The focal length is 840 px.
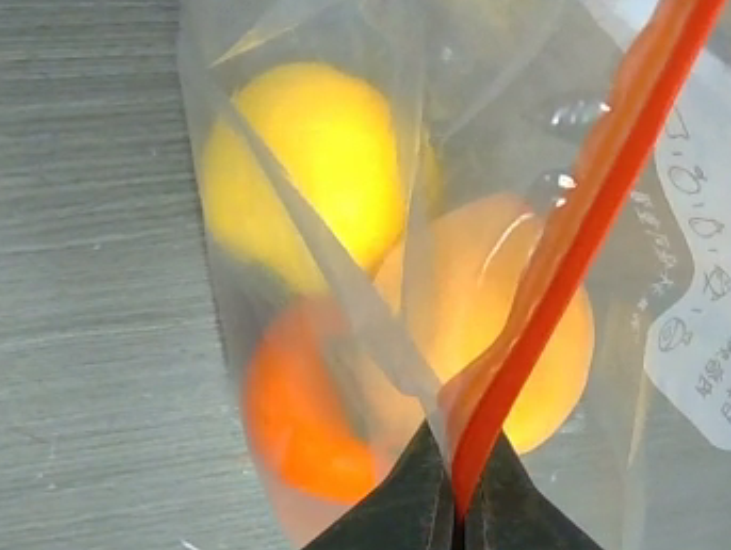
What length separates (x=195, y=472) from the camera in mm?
364

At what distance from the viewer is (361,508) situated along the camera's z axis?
0.100 meters

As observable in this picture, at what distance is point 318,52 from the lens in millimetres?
345

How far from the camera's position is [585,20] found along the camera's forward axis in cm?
36.0

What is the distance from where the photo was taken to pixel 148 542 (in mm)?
366

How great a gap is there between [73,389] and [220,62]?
0.464 feet

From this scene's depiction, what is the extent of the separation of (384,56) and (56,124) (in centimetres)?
12.9

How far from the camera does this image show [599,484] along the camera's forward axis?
1.336 ft

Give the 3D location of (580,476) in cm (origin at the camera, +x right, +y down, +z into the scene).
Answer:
(10.7, 10.1, 40.3)

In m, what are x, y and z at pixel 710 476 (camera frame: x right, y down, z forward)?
(0.184, 0.107, 0.422)

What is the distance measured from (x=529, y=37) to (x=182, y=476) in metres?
0.239

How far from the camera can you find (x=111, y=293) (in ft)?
1.129

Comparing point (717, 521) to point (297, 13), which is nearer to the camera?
point (297, 13)

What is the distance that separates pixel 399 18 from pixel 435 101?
0.037m

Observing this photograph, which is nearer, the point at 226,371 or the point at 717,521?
the point at 226,371

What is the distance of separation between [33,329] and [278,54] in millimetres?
143

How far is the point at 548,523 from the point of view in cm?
9.2

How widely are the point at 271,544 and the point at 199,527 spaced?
33 millimetres

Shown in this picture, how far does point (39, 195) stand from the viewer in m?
0.333

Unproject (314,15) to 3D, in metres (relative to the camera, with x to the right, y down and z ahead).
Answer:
(-0.019, -0.102, 0.345)
